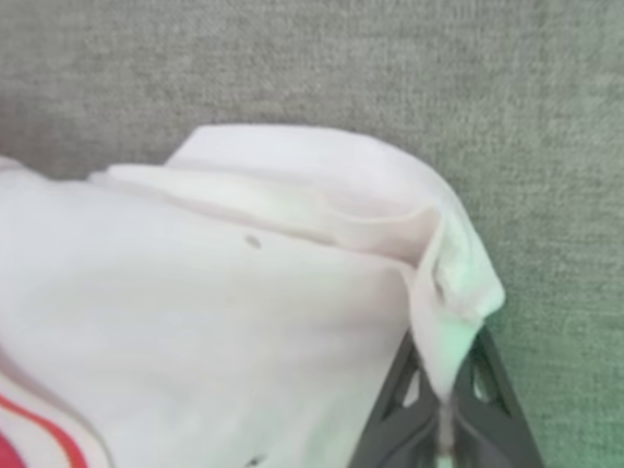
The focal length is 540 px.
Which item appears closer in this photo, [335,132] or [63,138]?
[335,132]

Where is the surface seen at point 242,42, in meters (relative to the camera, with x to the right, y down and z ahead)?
(-0.012, -0.036, 0.111)

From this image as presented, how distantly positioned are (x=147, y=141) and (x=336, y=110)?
0.039 meters

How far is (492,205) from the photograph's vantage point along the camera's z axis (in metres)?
0.091

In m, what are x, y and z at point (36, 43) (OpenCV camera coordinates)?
(-0.056, -0.039, 0.129)

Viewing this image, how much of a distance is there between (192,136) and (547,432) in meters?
0.086

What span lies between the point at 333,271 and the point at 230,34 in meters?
0.050

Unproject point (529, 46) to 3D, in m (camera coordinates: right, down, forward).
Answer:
(0.038, -0.033, 0.091)

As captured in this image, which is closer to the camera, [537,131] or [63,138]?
[537,131]

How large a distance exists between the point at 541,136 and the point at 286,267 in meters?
0.051

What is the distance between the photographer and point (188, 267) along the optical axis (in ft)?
0.346

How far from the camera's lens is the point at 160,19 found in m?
0.118

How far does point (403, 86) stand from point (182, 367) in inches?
2.63

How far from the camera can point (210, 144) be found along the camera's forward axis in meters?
0.110

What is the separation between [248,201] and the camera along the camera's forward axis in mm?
103

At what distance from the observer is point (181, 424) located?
0.109 meters

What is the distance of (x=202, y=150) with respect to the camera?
11.1cm

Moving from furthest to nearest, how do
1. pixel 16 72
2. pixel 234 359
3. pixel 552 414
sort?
pixel 16 72 > pixel 234 359 > pixel 552 414

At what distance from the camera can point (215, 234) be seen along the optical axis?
10.3cm

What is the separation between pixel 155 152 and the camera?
117 mm

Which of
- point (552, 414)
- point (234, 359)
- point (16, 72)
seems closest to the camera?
point (552, 414)

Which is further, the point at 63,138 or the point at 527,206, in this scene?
the point at 63,138
